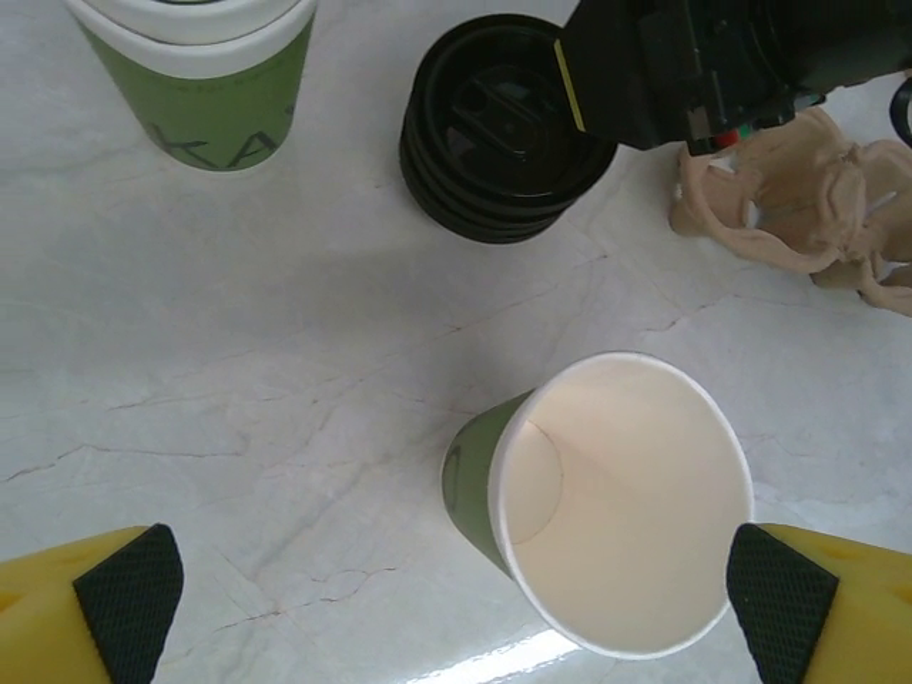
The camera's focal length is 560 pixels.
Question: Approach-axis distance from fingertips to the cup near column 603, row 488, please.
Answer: Approx. 12.4 centimetres.

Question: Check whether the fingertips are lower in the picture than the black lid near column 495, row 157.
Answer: Yes.

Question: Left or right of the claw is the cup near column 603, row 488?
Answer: I'd say right.

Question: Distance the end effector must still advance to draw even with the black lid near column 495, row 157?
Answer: The black lid near column 495, row 157 is 20.1 centimetres ahead.

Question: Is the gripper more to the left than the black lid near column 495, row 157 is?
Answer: Yes

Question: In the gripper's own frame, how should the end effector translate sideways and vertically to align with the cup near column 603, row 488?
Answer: The sideways and vertical offset from the gripper's axis to the cup near column 603, row 488 is 6.8 centimetres to the right and 9.2 centimetres down.

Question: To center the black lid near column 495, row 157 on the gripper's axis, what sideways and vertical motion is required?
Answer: It's 2.2 centimetres to the right and 3.7 centimetres up.

